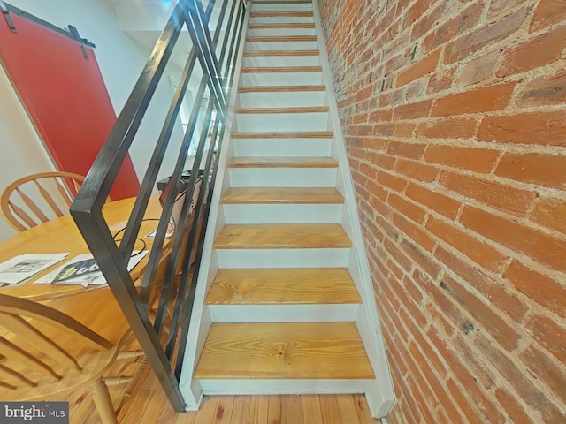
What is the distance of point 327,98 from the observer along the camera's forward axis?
1.70m

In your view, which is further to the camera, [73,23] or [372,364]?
[73,23]

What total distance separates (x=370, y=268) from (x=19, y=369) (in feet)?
4.99

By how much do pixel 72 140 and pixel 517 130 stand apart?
3267 mm

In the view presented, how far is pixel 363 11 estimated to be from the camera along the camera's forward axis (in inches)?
43.3

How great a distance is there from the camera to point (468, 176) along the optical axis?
0.49 metres

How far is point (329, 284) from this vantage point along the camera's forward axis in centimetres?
115

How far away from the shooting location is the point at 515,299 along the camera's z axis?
386mm

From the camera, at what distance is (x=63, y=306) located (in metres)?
0.91

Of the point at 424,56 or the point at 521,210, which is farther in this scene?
the point at 424,56

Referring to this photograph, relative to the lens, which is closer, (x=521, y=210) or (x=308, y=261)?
(x=521, y=210)

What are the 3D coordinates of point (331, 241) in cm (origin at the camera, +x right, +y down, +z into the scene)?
(29, 18, 120)

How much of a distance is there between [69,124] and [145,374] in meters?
2.53

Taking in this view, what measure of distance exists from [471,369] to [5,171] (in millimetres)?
3098

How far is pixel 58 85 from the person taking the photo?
6.51 ft

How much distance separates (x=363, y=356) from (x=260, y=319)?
0.55 metres

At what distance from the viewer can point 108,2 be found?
257 cm

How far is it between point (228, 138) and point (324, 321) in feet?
4.59

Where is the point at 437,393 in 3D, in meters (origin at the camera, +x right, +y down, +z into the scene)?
(0.46, 0.54, 0.59)

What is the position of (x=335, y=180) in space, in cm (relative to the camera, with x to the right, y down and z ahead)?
(39, -23, 148)

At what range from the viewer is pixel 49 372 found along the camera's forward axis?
700 mm

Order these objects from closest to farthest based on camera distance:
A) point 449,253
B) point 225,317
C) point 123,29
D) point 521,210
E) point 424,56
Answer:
point 521,210 → point 449,253 → point 424,56 → point 225,317 → point 123,29

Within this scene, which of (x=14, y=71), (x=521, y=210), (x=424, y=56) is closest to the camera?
(x=521, y=210)
